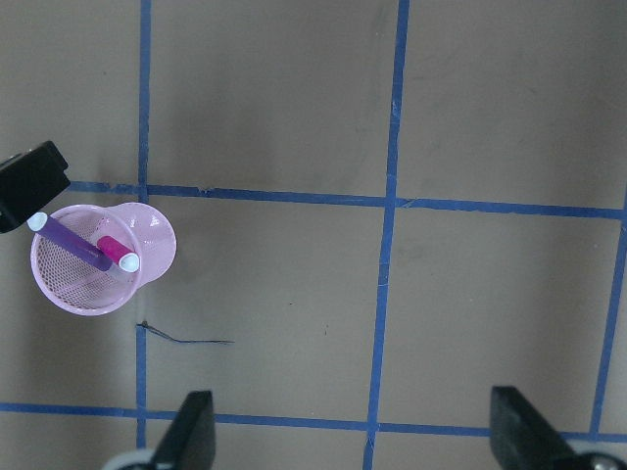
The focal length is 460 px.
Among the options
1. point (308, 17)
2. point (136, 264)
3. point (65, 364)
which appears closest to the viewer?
point (136, 264)

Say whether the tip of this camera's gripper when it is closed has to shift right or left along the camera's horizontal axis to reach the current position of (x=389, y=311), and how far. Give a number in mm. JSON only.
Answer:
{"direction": "right", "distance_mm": 64}

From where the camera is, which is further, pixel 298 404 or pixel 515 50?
pixel 298 404

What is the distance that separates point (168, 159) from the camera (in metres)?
0.45

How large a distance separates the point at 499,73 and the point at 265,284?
308mm

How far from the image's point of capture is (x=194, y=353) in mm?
477

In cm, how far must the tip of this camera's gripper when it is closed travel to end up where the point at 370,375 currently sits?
33.5

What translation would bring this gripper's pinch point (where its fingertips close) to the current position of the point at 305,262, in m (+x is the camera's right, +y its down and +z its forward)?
(-0.022, -0.029, 0.303)

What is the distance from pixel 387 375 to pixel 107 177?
13.77 inches

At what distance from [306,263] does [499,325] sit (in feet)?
0.69

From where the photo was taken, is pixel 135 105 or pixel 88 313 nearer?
pixel 88 313

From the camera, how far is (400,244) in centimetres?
46.0

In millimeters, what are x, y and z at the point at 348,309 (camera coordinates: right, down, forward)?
(34, 77, 470)

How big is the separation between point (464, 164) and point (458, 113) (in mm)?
50

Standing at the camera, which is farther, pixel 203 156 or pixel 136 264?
pixel 203 156

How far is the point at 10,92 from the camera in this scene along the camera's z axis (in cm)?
44.1

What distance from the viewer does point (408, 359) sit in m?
0.48

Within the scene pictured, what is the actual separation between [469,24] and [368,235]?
0.727ft

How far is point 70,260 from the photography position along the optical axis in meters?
0.40

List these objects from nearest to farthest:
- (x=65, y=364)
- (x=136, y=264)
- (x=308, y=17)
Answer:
(x=136, y=264)
(x=308, y=17)
(x=65, y=364)

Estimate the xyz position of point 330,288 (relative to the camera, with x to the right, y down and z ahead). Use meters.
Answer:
(0.015, 0.055, 0.466)

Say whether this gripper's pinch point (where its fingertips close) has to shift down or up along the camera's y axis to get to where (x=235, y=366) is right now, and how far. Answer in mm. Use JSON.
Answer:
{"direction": "down", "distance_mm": 81}

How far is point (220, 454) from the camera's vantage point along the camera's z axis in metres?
0.49

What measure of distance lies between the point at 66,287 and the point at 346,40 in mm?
336

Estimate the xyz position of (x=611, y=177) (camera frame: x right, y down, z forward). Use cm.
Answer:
(29.3, -5.7, 44.9)

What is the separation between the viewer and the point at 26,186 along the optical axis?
0.25 metres

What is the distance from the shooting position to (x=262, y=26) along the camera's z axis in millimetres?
432
